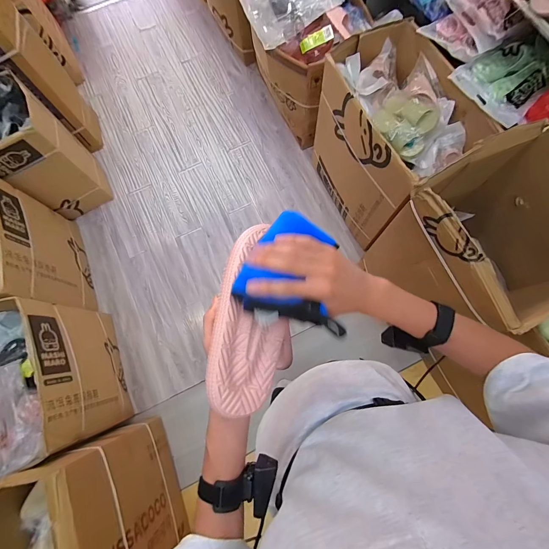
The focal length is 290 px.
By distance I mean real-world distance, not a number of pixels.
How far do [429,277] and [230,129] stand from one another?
163.0cm

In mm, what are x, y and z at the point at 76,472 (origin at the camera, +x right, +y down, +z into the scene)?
(-608, 608, 904)

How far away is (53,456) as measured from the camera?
0.97 meters

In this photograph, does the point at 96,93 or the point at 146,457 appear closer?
the point at 146,457

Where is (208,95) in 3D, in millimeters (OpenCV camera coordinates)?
(-467, -1265, 2071)

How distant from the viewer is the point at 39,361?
1030mm

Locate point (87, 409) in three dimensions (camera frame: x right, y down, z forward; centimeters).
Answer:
(-75.0, 54.4, 118.1)

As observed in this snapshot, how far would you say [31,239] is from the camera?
1.32 m

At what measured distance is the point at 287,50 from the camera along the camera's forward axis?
4.685ft

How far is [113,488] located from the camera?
1017mm

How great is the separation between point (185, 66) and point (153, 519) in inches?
105.29

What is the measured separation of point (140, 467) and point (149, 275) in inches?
38.20

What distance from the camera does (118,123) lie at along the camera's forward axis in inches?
79.01

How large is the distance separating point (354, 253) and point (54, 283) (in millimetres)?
1558

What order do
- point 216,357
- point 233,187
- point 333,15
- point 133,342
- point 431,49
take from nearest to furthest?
1. point 216,357
2. point 431,49
3. point 333,15
4. point 133,342
5. point 233,187

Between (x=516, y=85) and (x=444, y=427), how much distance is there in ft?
4.36

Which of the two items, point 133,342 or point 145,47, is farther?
point 145,47

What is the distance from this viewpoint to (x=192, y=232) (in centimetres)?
179.5

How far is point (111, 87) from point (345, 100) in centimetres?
181.3

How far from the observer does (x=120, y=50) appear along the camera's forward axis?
2163 mm

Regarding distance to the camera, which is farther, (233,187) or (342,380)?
(233,187)

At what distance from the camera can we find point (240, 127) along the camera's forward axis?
1991mm

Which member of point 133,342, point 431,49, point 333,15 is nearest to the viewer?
point 431,49
